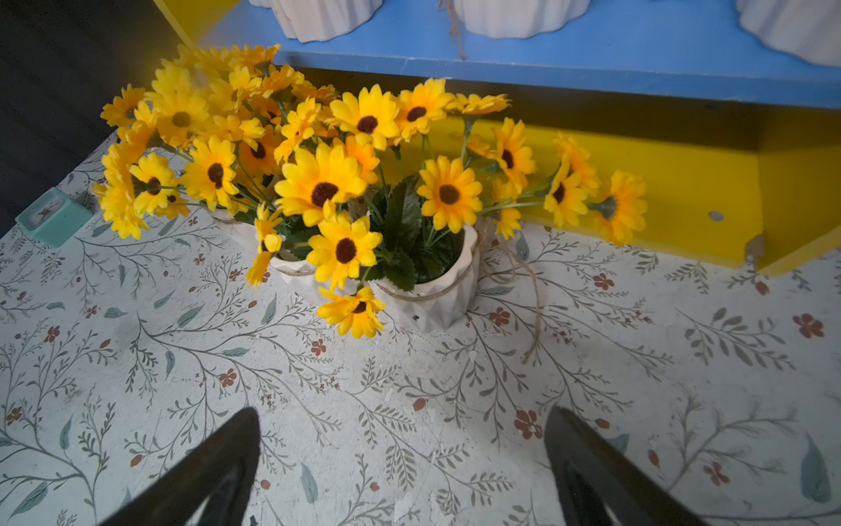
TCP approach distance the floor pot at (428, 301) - 11 cm.
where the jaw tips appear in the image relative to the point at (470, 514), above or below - Above.
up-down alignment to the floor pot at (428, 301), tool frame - 3 cm down.
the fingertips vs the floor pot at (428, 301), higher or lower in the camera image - Lower.
